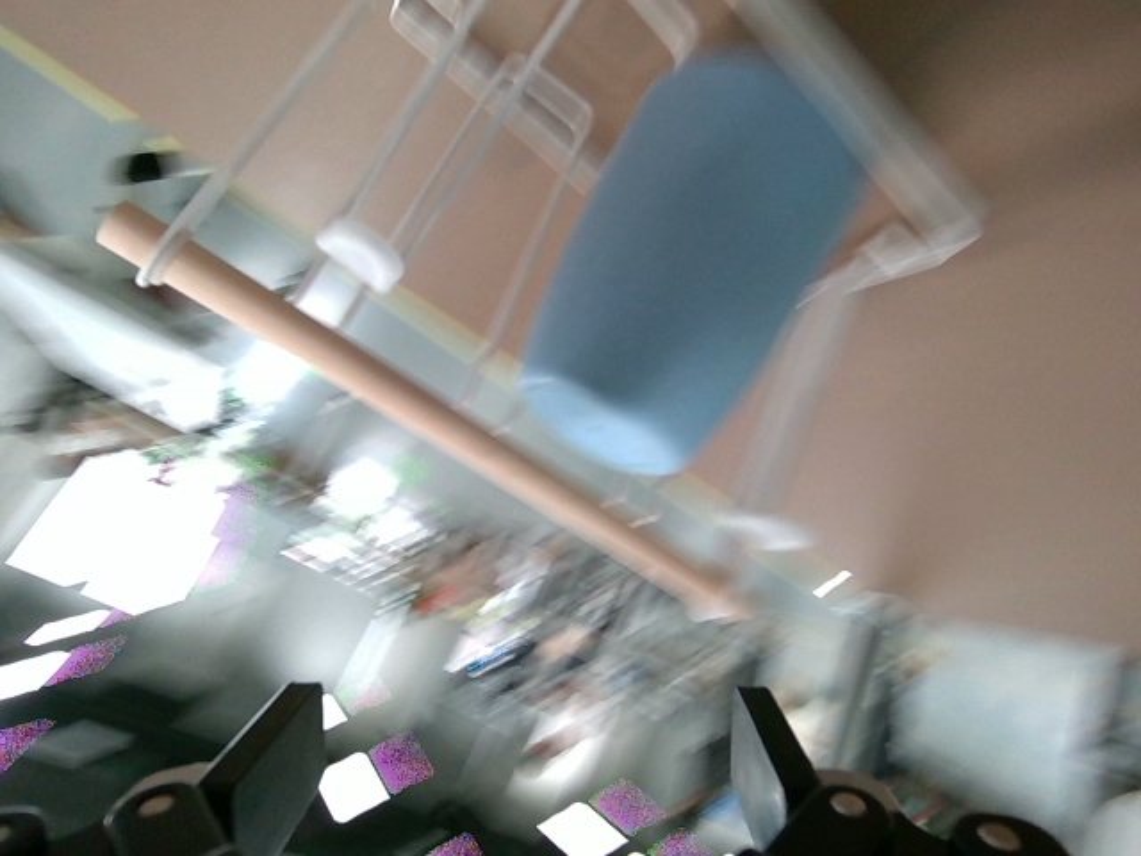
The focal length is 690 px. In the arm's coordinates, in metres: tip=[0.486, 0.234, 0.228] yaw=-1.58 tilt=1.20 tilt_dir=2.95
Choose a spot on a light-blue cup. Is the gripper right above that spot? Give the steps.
Light-blue cup: at (696, 268)
Where the gripper would land: (825, 34)
Offset right in the image: about -0.008 m
Offset up in the image: about -0.004 m
Image right, in the arm's axes = (cos(yaw), sin(yaw)) = (cos(-1.58), sin(-1.58)) = (-0.009, -1.000)
Image up, in the arm's axes = (-sin(yaw), cos(yaw)) = (1.000, -0.009)
Move = offset right * image right + offset up * image up = -0.008 * (-0.009, -1.000) + (-0.004) * (1.000, -0.009) = (-0.004, 0.008) m
Goal = tip + move = (0.486, 0.234) + (-0.004, 0.008) = (0.482, 0.242) m
Length of the move = sqrt((-0.004)^2 + 0.008^2) = 0.009 m
Lined up (within 0.02 m)? 0.009 < 0.02, so yes
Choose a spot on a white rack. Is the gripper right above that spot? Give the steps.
White rack: at (484, 107)
Where the gripper would land: (825, 34)
Offset right in the image: about -0.139 m
Offset up in the image: about -0.088 m
Image right, in the arm's axes = (cos(yaw), sin(yaw)) = (cos(-1.58), sin(-1.58)) = (-0.009, -1.000)
Image up, in the arm's axes = (-sin(yaw), cos(yaw)) = (1.000, -0.009)
Move = offset right * image right + offset up * image up = -0.139 * (-0.009, -1.000) + (-0.088) * (1.000, -0.009) = (-0.087, 0.140) m
Goal = tip + move = (0.486, 0.234) + (-0.087, 0.140) = (0.399, 0.374) m
Length of the move = sqrt((-0.087)^2 + 0.140^2) = 0.165 m
Lined up (within 0.02 m)? 0.165 >= 0.02, so no
